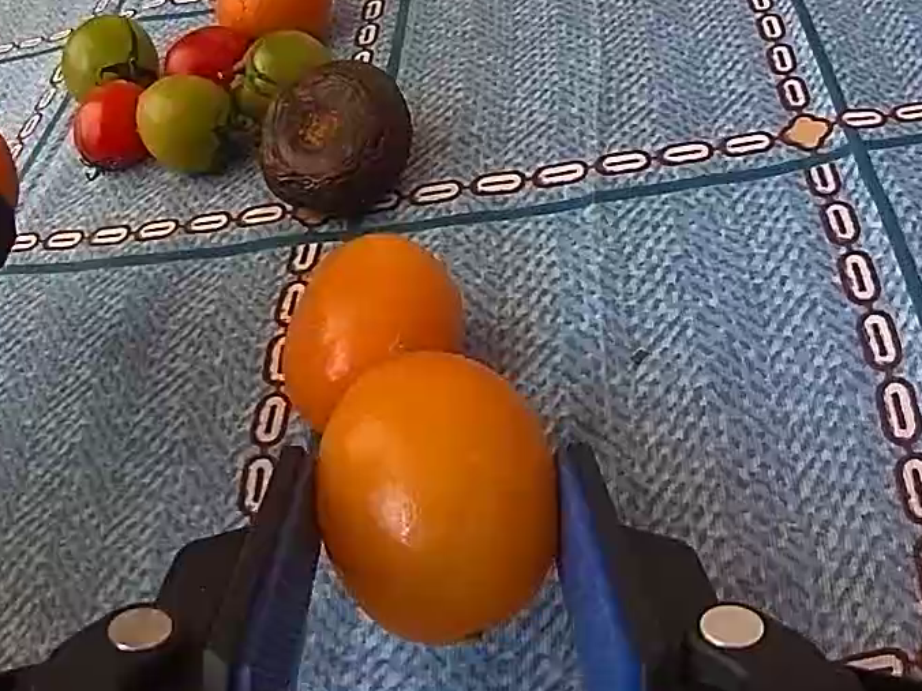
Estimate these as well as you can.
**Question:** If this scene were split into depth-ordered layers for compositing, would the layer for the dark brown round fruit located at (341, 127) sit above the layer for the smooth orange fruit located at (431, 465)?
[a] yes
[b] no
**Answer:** [b]

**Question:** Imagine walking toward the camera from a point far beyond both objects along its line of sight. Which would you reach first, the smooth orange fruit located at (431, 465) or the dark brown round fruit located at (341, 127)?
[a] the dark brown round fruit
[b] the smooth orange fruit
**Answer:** [a]

